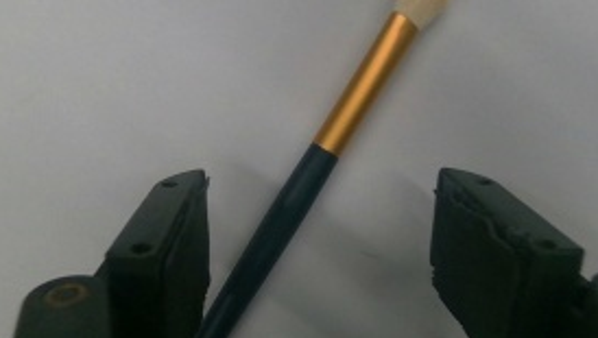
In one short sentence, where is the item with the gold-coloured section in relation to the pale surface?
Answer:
It is lying on the pale surface.
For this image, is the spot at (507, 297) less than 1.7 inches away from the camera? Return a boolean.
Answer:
False
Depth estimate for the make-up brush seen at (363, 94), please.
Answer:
4.2 inches.
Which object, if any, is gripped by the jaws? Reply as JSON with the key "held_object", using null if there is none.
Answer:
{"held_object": null}
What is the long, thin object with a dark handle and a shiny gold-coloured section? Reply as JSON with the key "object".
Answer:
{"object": "brush"}
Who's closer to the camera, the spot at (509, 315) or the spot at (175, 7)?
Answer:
The spot at (509, 315).
